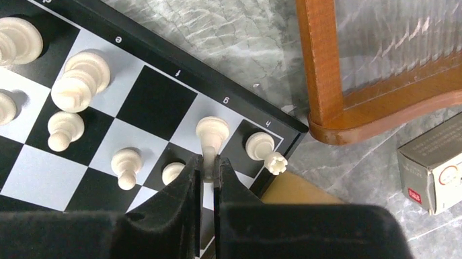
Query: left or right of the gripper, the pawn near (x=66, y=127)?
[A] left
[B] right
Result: [A]
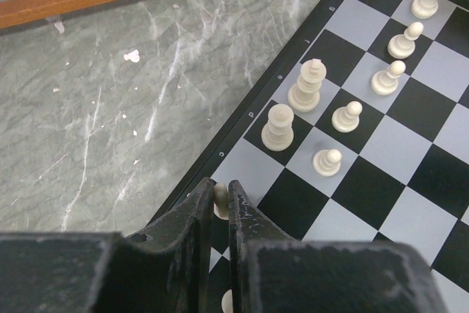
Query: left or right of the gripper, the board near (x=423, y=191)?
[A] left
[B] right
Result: [B]
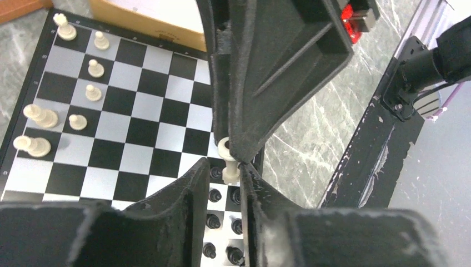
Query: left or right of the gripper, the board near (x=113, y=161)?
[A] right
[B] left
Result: [B]
